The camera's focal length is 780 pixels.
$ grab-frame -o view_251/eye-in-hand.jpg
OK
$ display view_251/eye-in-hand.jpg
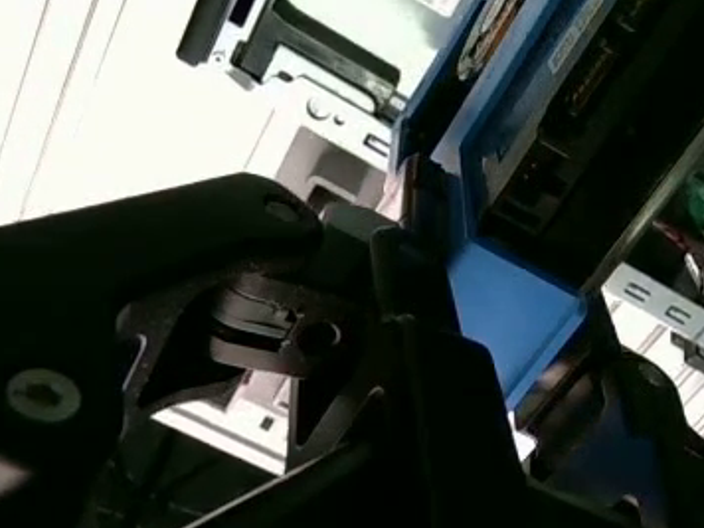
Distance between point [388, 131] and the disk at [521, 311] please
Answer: 18.5 cm
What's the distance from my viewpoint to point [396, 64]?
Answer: 30.9 cm
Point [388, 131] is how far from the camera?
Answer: 30.8 cm
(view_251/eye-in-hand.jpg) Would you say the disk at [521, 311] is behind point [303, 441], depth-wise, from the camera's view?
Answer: yes
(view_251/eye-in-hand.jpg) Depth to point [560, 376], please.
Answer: 13.4 cm
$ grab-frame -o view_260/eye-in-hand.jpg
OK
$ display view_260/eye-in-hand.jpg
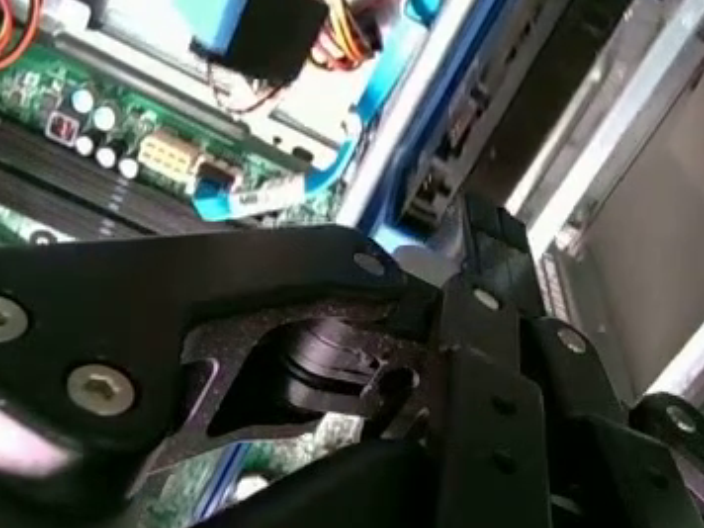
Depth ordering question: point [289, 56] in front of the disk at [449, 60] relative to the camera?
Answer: yes
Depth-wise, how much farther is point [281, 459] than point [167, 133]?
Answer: 7.3 cm
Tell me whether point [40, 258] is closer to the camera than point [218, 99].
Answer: yes
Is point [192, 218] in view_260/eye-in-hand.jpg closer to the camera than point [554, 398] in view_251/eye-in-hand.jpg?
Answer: no
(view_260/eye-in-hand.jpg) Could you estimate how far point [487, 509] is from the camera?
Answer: 7.4 cm
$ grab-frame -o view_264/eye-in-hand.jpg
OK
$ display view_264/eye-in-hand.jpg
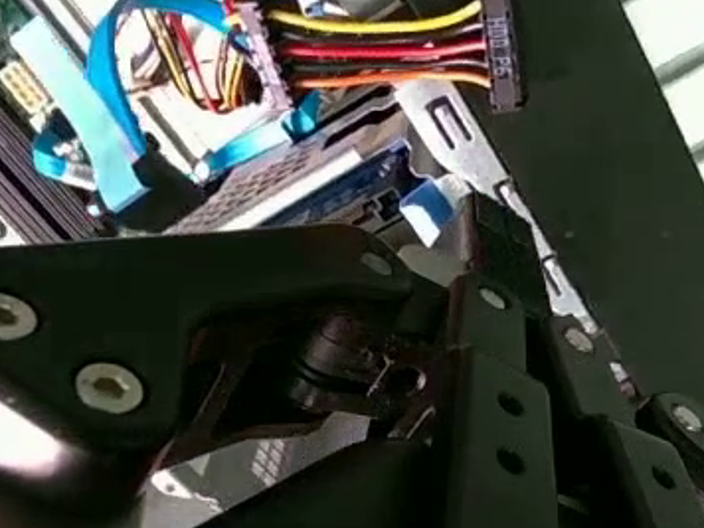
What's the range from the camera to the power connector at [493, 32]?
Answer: 14.2 cm
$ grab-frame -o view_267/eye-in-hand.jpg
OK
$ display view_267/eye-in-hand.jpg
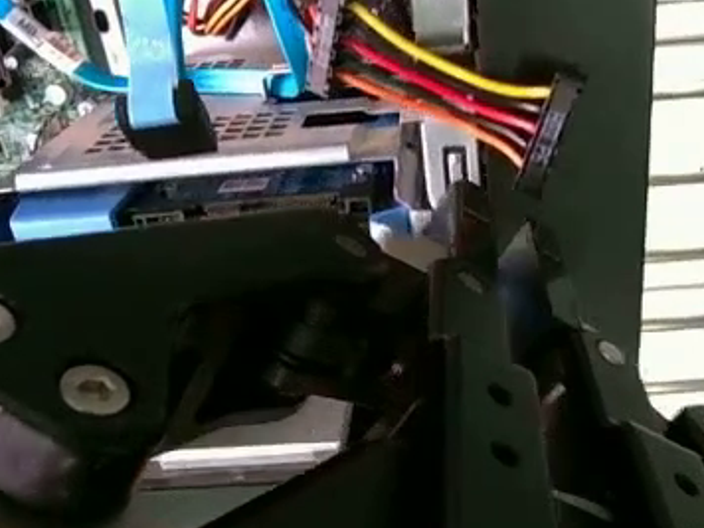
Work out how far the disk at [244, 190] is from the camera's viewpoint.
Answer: 20.7 cm
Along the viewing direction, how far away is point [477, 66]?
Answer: 16.3 cm
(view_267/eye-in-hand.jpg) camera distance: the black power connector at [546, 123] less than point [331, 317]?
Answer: no
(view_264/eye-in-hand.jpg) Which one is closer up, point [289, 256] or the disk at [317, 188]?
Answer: point [289, 256]
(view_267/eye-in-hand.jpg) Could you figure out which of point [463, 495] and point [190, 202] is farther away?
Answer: point [190, 202]
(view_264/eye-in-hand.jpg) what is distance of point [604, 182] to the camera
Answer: 16.9 cm
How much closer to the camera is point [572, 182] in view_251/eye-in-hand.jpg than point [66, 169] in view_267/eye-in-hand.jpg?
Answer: 8.3 cm
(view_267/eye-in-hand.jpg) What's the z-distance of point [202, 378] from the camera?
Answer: 9.9 cm
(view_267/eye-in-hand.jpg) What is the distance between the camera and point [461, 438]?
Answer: 8.2 cm
